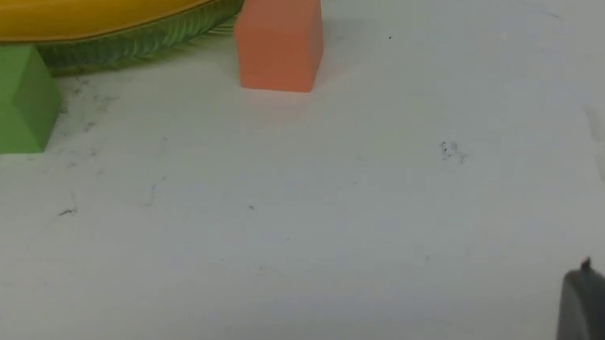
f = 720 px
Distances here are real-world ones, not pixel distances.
I'm wondering how far pixel (480, 255) is from pixel (277, 92). Round it.
0.13 meters
Need depth of pixel (22, 179) from the camera. Round it.
The depth is 0.32 meters.
Which of pixel (313, 238) and pixel (277, 92) is at the greater distance from the camera?
That's pixel (277, 92).
Say the depth of pixel (378, 1). Round it.
Somewhere near 0.41 meters.
I need the actual distance from pixel (22, 179) to pixel (215, 135), not the on-screen one. Round it.
The distance is about 0.08 meters.
How far does pixel (378, 1) sit from pixel (313, 238)? Round it.
Approximately 0.18 meters.
Work out how far pixel (127, 198) is from the camera's viewpoint. Round it.
That's 0.31 meters.
does pixel (480, 255) sit closer to the lens than pixel (215, 135) does
Yes
